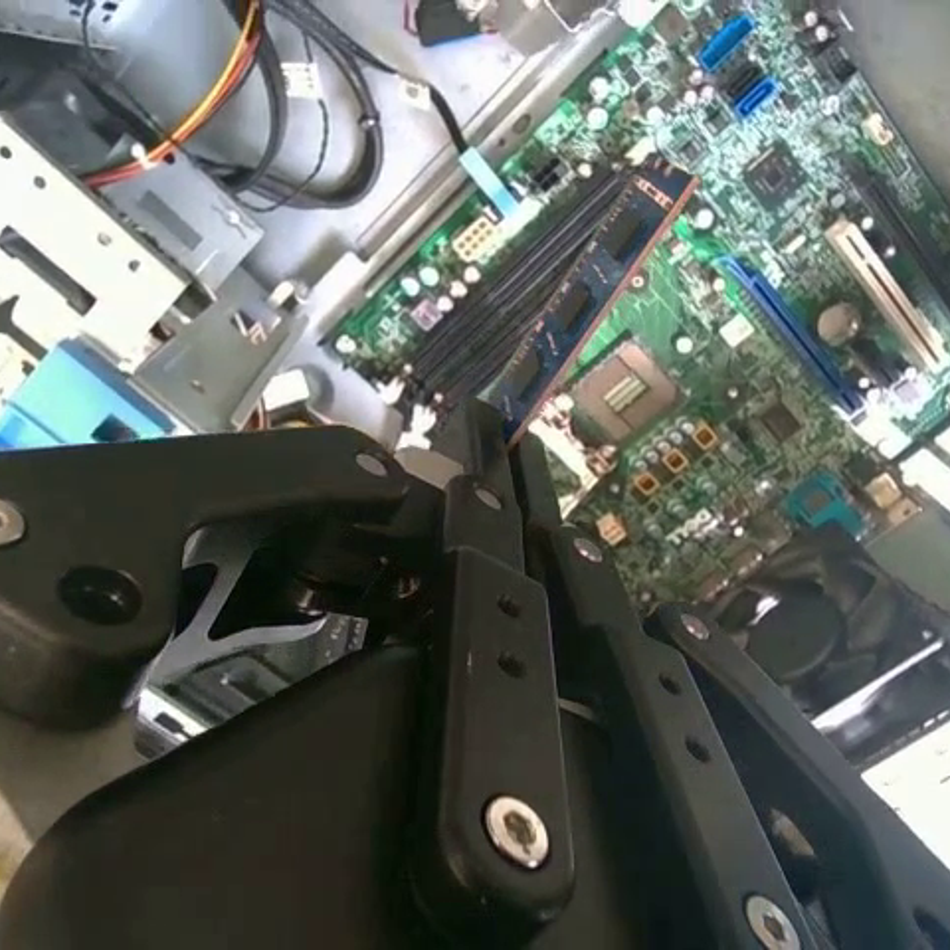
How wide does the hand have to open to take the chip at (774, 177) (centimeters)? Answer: It measures about 2.0 centimeters.
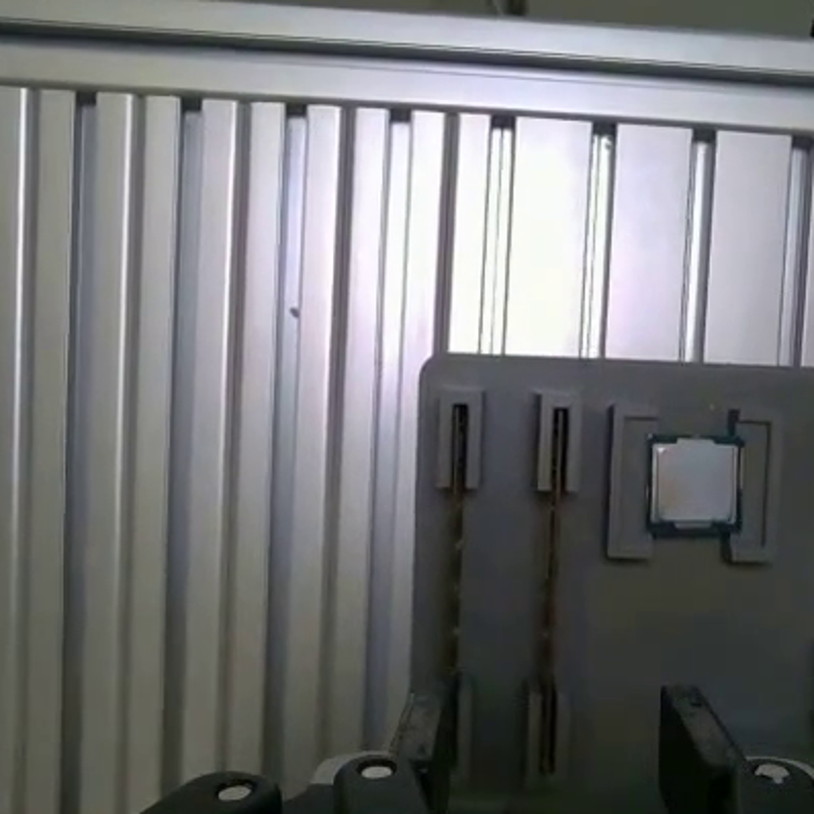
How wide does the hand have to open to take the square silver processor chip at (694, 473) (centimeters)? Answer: It measures about 3.4 centimeters.
